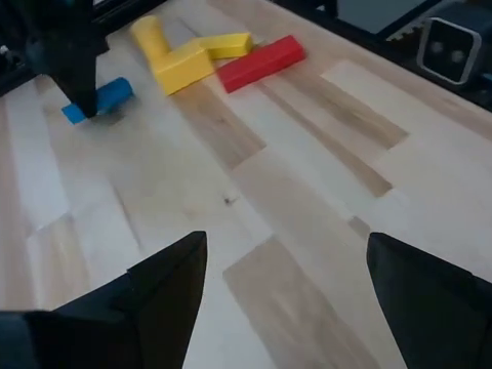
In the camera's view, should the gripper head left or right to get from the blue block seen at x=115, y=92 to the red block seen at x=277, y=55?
Right
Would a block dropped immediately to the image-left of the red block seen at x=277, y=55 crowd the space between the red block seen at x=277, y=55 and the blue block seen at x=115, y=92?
Yes
